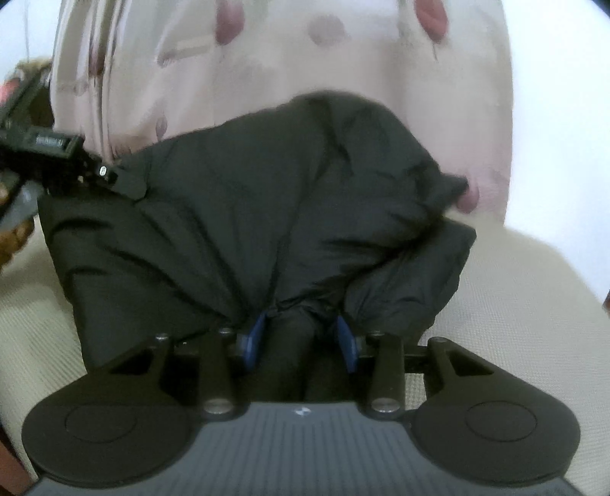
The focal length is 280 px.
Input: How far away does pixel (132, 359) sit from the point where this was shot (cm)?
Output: roughly 7.2 cm
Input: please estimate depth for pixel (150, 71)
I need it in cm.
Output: roughly 60.9 cm
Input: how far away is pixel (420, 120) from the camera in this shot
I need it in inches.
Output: roughly 16.8 in
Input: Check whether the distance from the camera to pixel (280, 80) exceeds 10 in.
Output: yes
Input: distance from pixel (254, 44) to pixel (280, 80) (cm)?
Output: roughly 10.2 cm
